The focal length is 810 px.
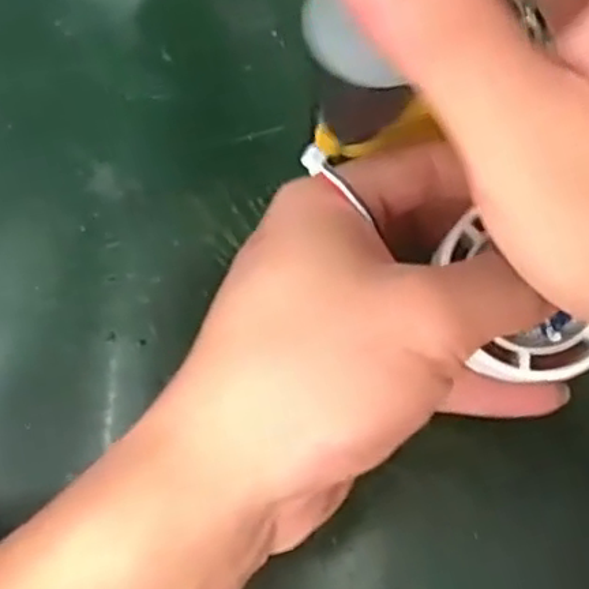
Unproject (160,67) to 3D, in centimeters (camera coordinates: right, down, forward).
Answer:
(-5.1, -8.6, 30.2)

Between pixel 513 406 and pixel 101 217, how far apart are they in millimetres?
152

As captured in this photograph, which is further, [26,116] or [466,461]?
[26,116]

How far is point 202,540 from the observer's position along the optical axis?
0.179 metres

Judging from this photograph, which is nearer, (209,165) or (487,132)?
(487,132)

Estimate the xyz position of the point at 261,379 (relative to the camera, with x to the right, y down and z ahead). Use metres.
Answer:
(-0.007, 0.019, 0.180)

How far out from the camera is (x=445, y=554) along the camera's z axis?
25.1cm

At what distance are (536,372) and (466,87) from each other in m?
0.110

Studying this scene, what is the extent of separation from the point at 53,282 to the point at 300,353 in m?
0.125

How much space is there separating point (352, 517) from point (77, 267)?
12.1cm

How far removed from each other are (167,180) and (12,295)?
6.5 cm

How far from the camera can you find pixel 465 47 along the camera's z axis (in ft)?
0.454

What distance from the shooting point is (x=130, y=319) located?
0.265 metres

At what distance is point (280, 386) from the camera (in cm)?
17.9

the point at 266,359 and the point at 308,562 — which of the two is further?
the point at 308,562

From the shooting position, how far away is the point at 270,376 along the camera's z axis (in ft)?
0.591

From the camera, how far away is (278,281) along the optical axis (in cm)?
19.2

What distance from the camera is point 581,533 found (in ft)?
0.831

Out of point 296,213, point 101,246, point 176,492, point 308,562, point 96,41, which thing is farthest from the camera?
point 96,41

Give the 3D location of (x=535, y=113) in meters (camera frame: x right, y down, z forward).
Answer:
(0.042, -0.032, 0.141)

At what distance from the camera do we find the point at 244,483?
17.8 centimetres

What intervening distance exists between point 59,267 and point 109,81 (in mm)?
77

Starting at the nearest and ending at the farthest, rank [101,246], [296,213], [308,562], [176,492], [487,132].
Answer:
[487,132], [176,492], [296,213], [308,562], [101,246]
